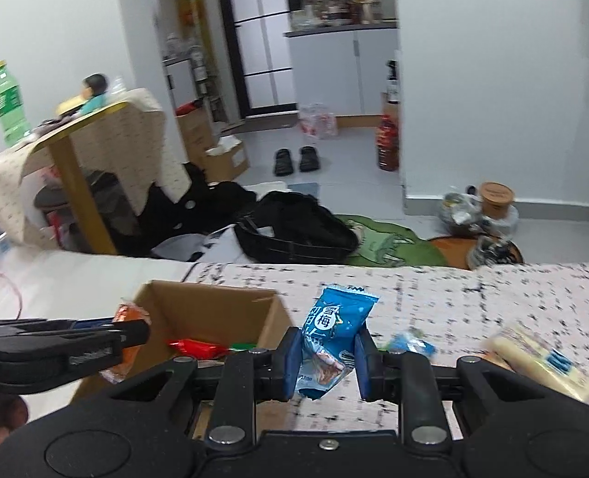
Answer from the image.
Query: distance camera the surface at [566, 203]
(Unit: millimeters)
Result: 1108 mm
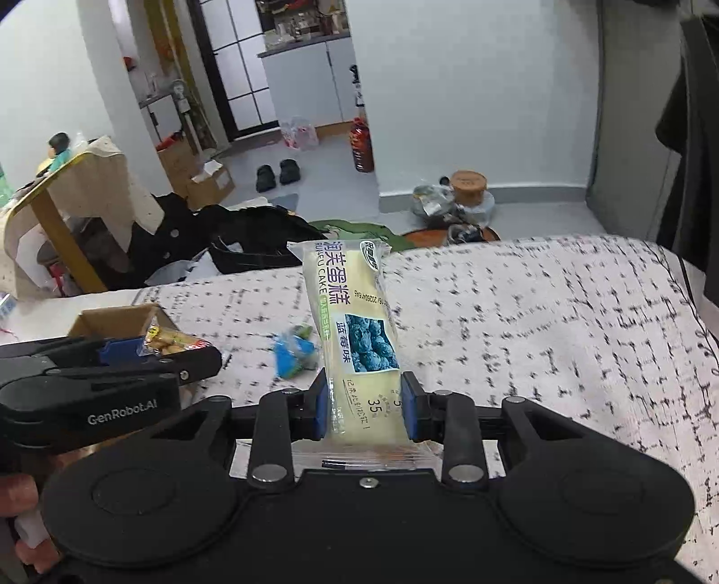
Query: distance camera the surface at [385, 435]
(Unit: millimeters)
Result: 119 mm
